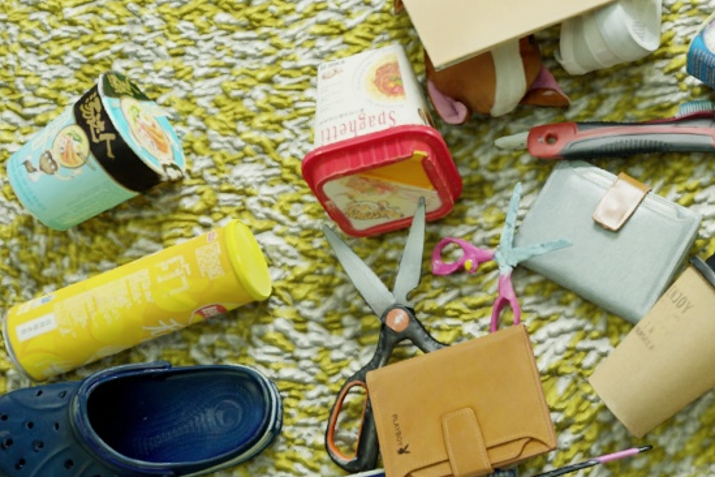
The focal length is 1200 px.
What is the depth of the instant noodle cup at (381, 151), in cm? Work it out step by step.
Edges: (330, 62), (404, 228)
Actual span across the line of sight ≈ 15.0 cm
Apparent span = sqrt((404 - 330)^2 + (228 - 62)^2) = 182 px
Depth = focal length * actual span / apparent span = 1200 * 15.0 / 182 = 98.9 cm
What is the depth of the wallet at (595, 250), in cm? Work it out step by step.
Edges: (533, 201), (677, 273)
Actual span across the line of sight ≈ 13.0 cm
Apparent span = sqrt((677 - 533)^2 + (273 - 201)^2) = 161 px
Depth = focal length * actual span / apparent span = 1200 * 13.0 / 161 = 96.9 cm
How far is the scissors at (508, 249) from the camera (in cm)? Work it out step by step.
Edges: (431, 267), (522, 189)
Actual span across the line of sight ≈ 9.6 cm
Apparent span = sqrt((522 - 431)^2 + (267 - 189)^2) = 120 px
Depth = focal length * actual span / apparent span = 1200 * 9.6 / 120 = 96.0 cm
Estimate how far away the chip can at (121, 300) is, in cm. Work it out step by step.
Edges: (9, 352), (263, 252)
Actual span across the line of sight ≈ 22.9 cm
Apparent span = sqrt((263 - 9)^2 + (352 - 252)^2) = 273 px
Depth = focal length * actual span / apparent span = 1200 * 22.9 / 273 = 100.7 cm
